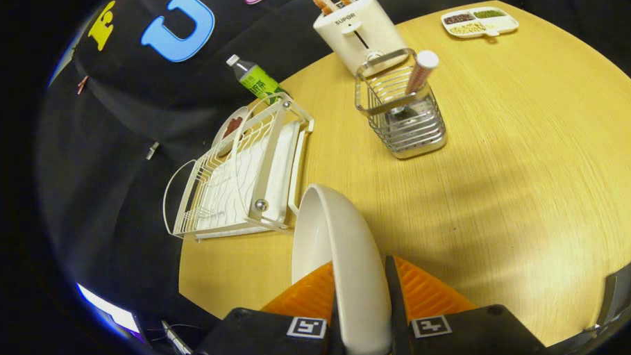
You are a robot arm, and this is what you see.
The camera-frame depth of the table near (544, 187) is 11.7 centimetres.
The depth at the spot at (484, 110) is 19.0 centimetres.
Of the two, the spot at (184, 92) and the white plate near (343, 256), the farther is the spot at (184, 92).
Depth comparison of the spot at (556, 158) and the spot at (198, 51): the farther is the spot at (198, 51).
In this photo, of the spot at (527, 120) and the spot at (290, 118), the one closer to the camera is the spot at (527, 120).
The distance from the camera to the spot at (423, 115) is 17.9 centimetres.
